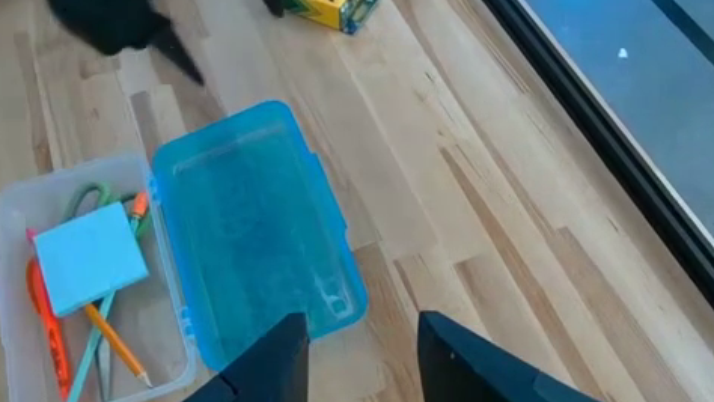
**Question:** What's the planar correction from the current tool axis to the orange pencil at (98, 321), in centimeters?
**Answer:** 19.4 centimetres left; 13.7 centimetres down

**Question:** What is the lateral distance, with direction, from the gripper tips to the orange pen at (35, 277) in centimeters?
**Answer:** 26.1 centimetres left

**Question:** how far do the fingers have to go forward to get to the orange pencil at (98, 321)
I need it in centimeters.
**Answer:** approx. 25.2 centimetres

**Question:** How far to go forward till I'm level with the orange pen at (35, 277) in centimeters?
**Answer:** approx. 28.9 centimetres

